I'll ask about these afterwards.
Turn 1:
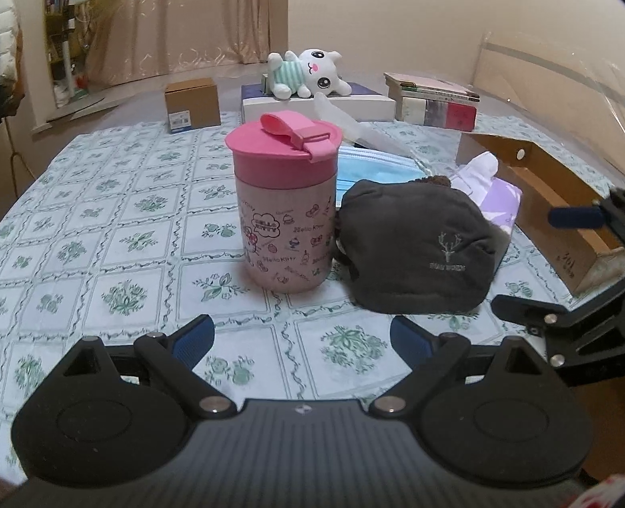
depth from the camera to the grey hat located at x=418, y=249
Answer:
232 mm
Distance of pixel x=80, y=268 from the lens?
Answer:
260 mm
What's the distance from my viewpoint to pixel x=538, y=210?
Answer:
303 mm
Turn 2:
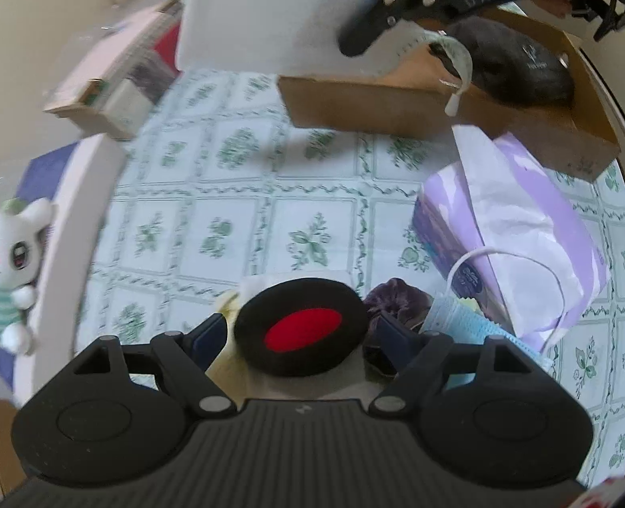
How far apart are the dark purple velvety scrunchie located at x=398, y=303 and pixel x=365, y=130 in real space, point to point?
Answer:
161 mm
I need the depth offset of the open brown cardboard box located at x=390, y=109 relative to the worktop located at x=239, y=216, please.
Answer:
-36 mm
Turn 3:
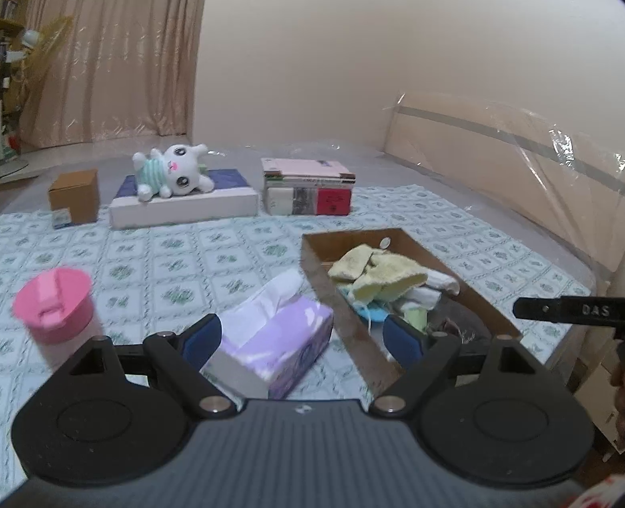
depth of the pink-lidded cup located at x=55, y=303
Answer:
175 mm
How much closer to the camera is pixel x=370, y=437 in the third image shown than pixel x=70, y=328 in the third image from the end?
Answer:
154 mm
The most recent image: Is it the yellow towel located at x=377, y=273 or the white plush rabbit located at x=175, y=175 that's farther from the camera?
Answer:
the white plush rabbit
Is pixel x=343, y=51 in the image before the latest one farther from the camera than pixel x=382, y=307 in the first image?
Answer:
no
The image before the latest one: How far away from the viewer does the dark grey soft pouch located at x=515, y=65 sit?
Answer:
208 mm
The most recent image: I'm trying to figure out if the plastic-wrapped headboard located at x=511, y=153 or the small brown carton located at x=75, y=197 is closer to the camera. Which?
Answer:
the small brown carton
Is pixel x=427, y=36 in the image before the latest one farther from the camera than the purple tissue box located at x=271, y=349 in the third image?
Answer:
no
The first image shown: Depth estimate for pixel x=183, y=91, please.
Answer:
531 mm
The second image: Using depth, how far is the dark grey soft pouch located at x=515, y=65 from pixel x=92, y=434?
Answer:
384 mm
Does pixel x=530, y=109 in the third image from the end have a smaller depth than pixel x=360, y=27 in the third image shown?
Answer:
yes
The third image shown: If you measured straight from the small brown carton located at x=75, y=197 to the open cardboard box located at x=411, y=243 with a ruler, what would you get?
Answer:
744 mm
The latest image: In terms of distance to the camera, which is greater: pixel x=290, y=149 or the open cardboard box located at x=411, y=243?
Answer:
pixel x=290, y=149
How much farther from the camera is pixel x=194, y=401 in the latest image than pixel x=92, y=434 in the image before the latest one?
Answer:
20 mm
